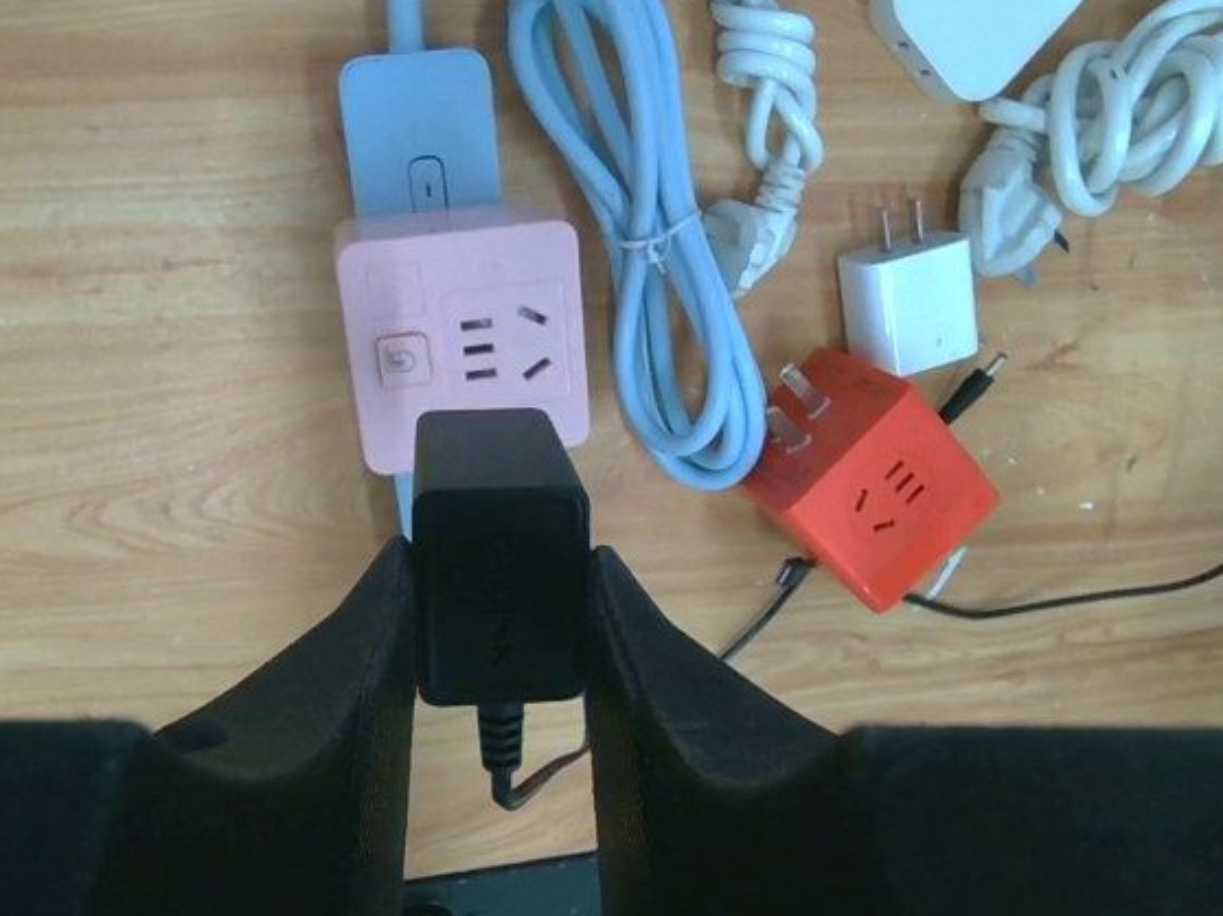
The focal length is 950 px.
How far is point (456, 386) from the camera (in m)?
0.237
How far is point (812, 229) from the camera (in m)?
0.336
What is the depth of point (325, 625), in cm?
10.7
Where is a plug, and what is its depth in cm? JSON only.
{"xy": [869, 483], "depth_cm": 30.3}
